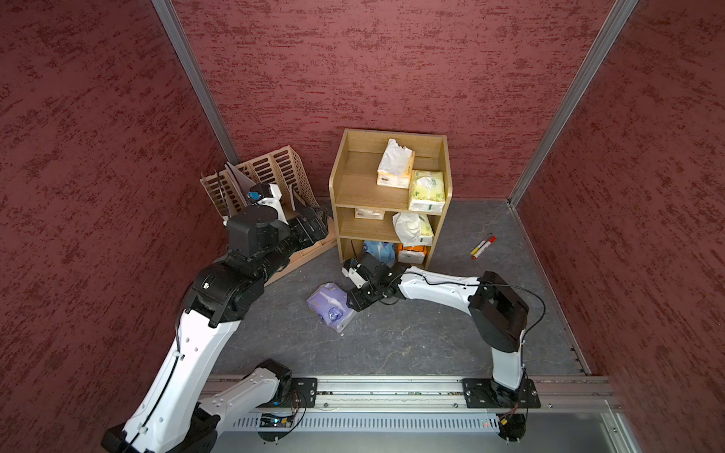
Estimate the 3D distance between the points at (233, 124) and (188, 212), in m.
0.360
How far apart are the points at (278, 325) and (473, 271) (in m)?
0.714
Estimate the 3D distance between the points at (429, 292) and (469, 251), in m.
0.546
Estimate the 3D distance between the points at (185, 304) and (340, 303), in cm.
51.7
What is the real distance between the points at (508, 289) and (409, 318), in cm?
44.1
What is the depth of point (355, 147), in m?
0.919
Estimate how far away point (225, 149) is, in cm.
103.6
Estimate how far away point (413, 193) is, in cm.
73.2
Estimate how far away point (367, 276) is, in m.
0.701
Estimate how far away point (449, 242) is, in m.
1.096
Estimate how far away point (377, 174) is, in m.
0.796
